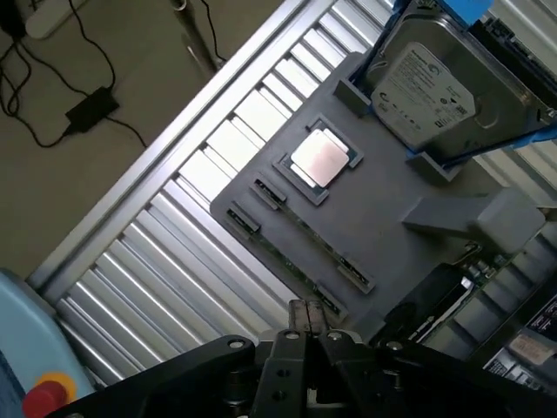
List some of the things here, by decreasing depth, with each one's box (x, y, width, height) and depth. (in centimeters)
black power adapter: [65, 87, 54, 48], 118.5 cm
white power strip: [25, 0, 62, 39], 118.1 cm
gray plastic tray: [211, 54, 289, 284], 32.3 cm
silver CPU processor: [290, 129, 59, 59], 30.9 cm
red emergency stop button: [23, 381, 45, 37], 27.4 cm
silver hard drive: [364, 2, 191, 159], 21.8 cm

